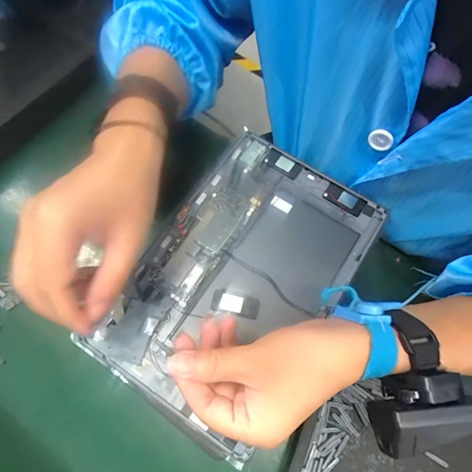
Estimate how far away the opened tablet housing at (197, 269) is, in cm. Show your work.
Edges: (339, 184), (156, 410)
Real span ≈ 26.0 cm
Span in the image = √((339 - 156)² + (410 - 184)²) = 291 px
Focal length ≈ 320 px
Distance from the camera = focal length · real span / span in the image = 320 · 26.0 / 291 = 28.6 cm
